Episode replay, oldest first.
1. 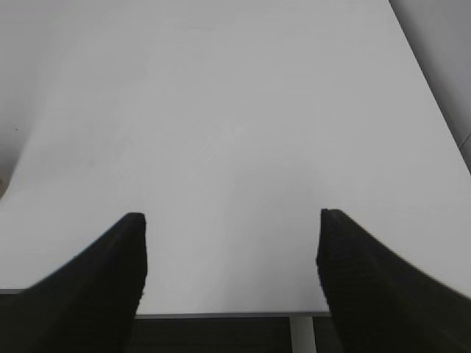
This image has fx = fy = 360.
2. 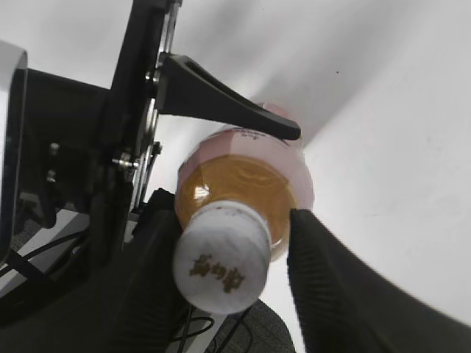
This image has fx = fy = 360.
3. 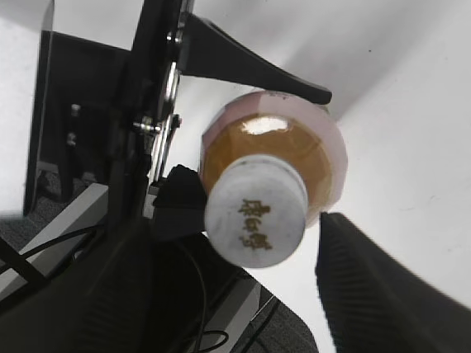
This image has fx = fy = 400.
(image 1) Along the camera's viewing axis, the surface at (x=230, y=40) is 552 mm out.
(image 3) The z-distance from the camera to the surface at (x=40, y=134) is 119 mm.
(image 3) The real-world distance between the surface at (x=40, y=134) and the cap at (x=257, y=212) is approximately 67 mm.
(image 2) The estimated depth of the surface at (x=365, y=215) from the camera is 310 mm.
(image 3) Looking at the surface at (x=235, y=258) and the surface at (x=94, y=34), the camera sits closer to the surface at (x=235, y=258).
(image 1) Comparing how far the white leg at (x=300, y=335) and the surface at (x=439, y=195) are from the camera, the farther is the white leg at (x=300, y=335).
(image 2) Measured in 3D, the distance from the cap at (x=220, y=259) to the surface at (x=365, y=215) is 244 mm.
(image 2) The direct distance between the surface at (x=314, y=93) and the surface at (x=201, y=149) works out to 176 mm.
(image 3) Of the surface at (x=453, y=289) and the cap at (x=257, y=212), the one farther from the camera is the surface at (x=453, y=289).
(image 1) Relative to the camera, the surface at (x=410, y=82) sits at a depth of 487 mm.
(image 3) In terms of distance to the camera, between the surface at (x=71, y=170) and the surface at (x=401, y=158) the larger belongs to the surface at (x=401, y=158).
